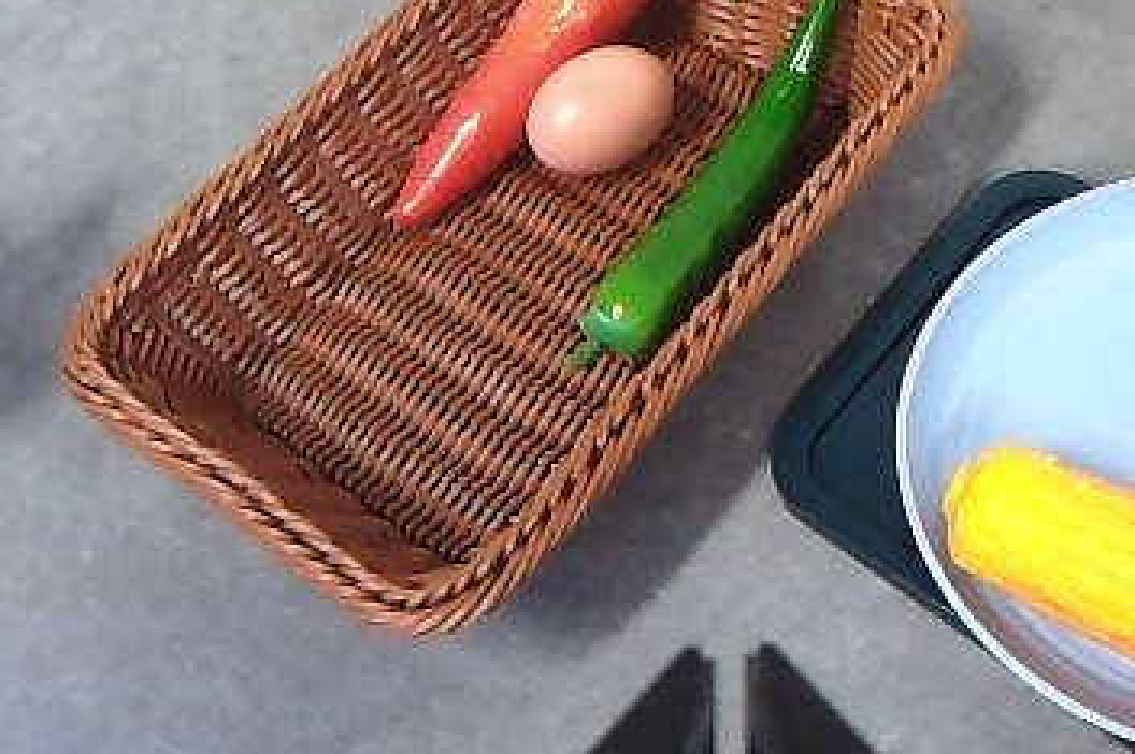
<question>If x runs from the photo's left edge rightward, is the carrot's x minus the long green pepper at (714, 198)'s x positive?</question>
<answer>No</answer>
<question>In the camera image, is it false that the carrot isn't on the long green pepper at (714, 198)'s left?</question>
<answer>Yes</answer>
<question>If you scatter-plot the objects' pixel coordinates on matplotlib's default y-up axes without inverting them, which of the carrot or the long green pepper at (714, 198) is plotted lower?</question>
<answer>The carrot</answer>
<question>Scanning upward from the bottom edge of the image, which of the carrot or the long green pepper at (714, 198) do you hit last?</question>
<answer>The carrot</answer>
